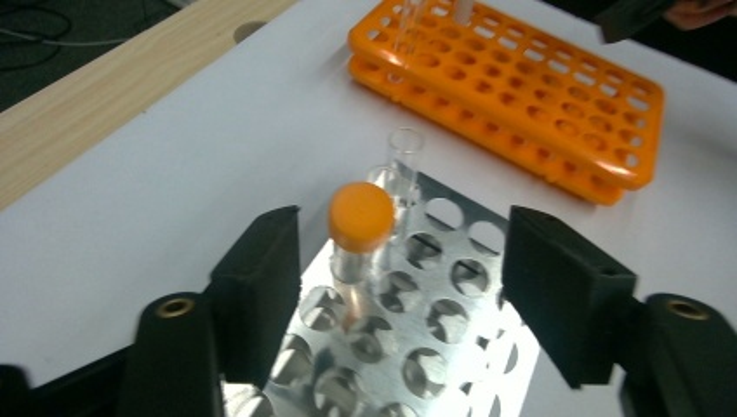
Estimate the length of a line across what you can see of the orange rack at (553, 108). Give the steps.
True span ≈ 24.0 cm
Opposite edges: (361, 21), (655, 156)
Apparent span = √((655 - 361)² + (156 - 21)²) = 324 px
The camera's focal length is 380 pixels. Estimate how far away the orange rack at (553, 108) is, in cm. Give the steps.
Distance = focal length × true span / apparent span = 380 × 24.0 / 324 = 28.1 cm
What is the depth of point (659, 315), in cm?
6.2
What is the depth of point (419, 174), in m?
0.196
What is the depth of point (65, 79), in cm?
31.7
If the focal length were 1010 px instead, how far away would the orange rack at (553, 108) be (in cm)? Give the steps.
Distance = focal length × true span / apparent span = 1010 × 24.0 / 324 = 74.8 cm
